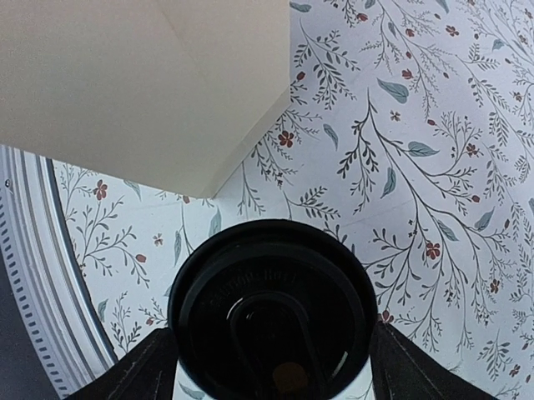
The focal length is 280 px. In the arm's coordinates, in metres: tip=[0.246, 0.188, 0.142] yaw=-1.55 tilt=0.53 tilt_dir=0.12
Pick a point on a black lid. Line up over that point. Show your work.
Black lid: at (271, 313)
Going straight down, the gripper lands at: (274, 329)
Gap right in the picture: about -0.001 m
Gap up in the picture: about 0.007 m
Picture right, in the arm's axes = (cos(yaw), sin(yaw)) = (cos(-1.55), sin(-1.55)) = (0.021, -1.000)
Picture up, in the arm's axes = (-sin(yaw), cos(yaw)) = (1.000, 0.021)
Move = gap right * picture right + gap up * picture up = -0.001 * (0.021, -1.000) + 0.007 * (1.000, 0.021) = (0.007, 0.001) m
Goal = tip + move = (0.246, 0.188) + (0.007, 0.001) = (0.253, 0.189) m
Length of the move = sqrt(0.007^2 + 0.001^2) = 0.007 m
Lined up already (within 0.02 m)? 0.007 < 0.02, so yes
